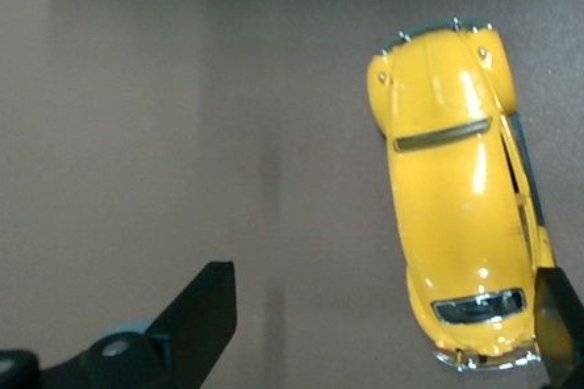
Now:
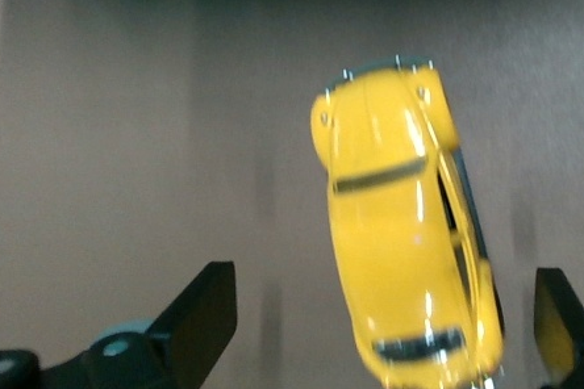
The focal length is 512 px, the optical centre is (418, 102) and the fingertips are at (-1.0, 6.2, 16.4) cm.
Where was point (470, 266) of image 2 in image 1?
[531, 229]
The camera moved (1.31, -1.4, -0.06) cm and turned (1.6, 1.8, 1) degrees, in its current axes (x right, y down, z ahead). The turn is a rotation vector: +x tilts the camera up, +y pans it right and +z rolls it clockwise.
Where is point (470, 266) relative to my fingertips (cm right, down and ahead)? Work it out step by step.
Same point in image 1: (531, 229)
Lens distortion: small
Without the rotation = (531, 229) rotated by (-1.6, -1.8, -1) degrees = (517, 242)
Disparity in x = 517 - 470 = 47 px
Pixels from centre = 517 - 418 = 99 px
Depth = (focal length * move right - pixels from centre * move ahead) / disparity = (512 * 1.31 - 99 * (-0.06)) / 47 = (670.72 - (-5.94)) / 47 = 676.66 / 47 = 14.4 cm
Right of the camera = (x - centre x) * depth / focal length = (470 - 418) * 14.4 / 512 = 1.5 cm
Down from the camera = (y - centre y) * depth / focal length = (266 - 102) * 14.4 / 512 = 4.6 cm
Offset = (right, down, depth) - fingertips = (1.5, 4.6, 14.4) - (-1.0, 6.2, 16.4) = (2.5, -1.6, -2.0) cm
Between the fingers? maybe
